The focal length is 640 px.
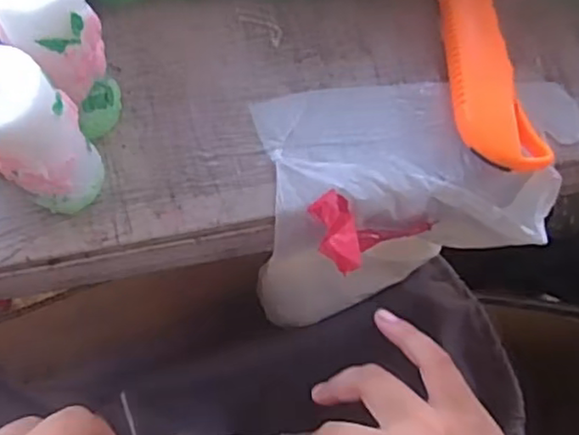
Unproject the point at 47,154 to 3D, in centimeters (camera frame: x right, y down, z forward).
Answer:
(-10.6, -2.8, 27.1)

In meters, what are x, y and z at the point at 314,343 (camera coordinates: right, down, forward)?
(0.018, 0.101, 0.520)

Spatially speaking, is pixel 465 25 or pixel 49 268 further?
pixel 465 25

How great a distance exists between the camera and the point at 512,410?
18.46 inches

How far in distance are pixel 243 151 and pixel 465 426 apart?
7.06 inches

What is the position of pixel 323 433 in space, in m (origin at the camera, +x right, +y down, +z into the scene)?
(0.015, 0.104, 0.312)

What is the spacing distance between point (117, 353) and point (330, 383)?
0.775 ft

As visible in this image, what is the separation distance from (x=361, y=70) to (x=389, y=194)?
0.081 meters

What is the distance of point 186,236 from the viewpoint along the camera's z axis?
345mm

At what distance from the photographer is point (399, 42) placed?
0.393 meters

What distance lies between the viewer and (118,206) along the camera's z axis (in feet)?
1.124

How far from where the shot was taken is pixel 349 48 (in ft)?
1.277

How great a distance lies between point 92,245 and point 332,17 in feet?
0.654

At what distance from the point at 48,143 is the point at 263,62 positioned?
155mm

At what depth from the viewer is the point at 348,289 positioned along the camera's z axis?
0.470 meters

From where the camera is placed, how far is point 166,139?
357mm

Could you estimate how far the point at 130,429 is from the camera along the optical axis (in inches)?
19.13

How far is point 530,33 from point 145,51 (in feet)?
0.758

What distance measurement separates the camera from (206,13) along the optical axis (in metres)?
0.390
